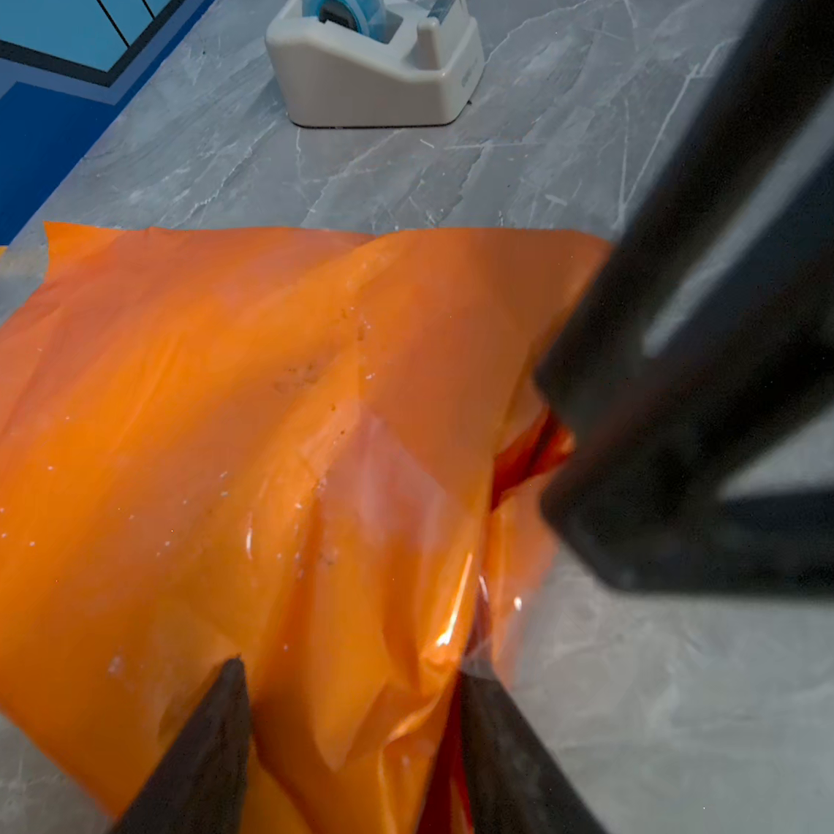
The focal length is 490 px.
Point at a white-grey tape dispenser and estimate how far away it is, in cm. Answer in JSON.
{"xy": [374, 63], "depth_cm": 26.2}
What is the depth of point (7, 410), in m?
0.152
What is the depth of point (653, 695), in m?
0.137
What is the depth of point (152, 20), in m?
0.444
